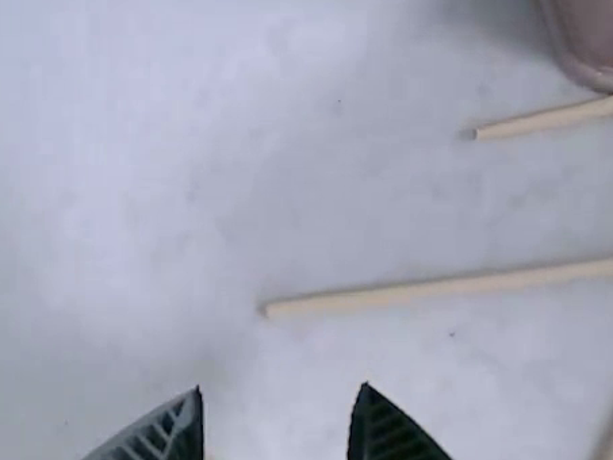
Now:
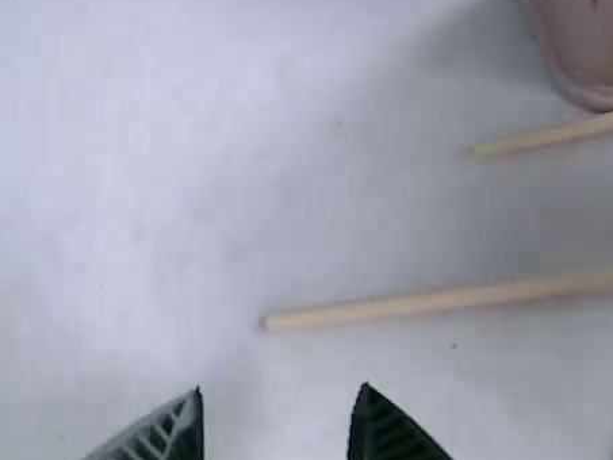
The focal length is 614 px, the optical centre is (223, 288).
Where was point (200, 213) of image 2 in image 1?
[197, 197]
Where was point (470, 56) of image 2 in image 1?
[473, 28]
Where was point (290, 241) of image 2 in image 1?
[289, 227]
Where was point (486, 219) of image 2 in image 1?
[485, 205]
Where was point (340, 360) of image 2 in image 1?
[339, 348]
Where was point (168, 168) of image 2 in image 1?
[162, 149]
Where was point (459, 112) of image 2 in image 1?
[461, 91]
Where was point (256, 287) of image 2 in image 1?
[255, 275]
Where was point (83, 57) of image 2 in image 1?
[65, 25]
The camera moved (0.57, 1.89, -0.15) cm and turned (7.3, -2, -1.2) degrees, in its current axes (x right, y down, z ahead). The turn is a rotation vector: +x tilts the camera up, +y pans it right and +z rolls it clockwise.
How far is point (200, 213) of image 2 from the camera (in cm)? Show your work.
Match in image 1: (197, 197)
Lens distortion: small
With the camera's turn undone = (197, 197) rotated by (-7.3, 2, 1.2) degrees = (220, 276)
Parallax in y = 276 - 213 = 63 px
Pixels from centre = 276 - 288 = -12 px
Depth = (focal length * move down - pixels from centre * move ahead) / parallax = (614 * 1.89 - (-12) * (-0.15)) / 63 = (1160.46 - 1.8) / 63 = 1158.66 / 63 = 18.4 cm
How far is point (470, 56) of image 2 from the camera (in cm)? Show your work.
Match in image 1: (473, 28)
Lens distortion: small
With the camera's turn undone = (473, 28) rotated by (-7.3, 2, 1.2) degrees = (491, 118)
Parallax in y = 118 - 56 = 62 px
Pixels from centre = 118 - 288 = -170 px
Depth = (focal length * move down - pixels from centre * move ahead) / parallax = (614 * 1.89 - (-170) * (-0.15)) / 62 = (1160.46 - 25.5) / 62 = 1134.96 / 62 = 18.3 cm
